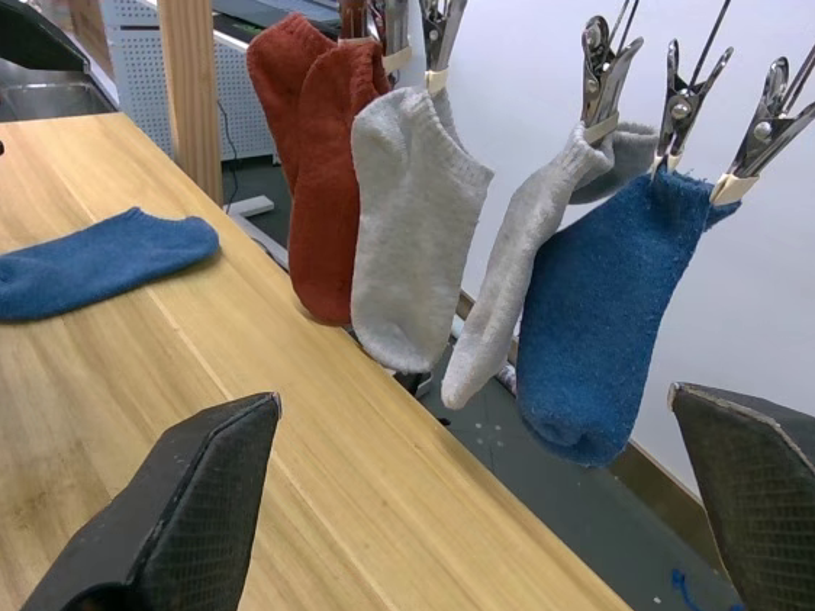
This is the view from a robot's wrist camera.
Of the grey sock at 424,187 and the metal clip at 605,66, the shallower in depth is the metal clip.
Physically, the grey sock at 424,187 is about 18.6 cm in length.
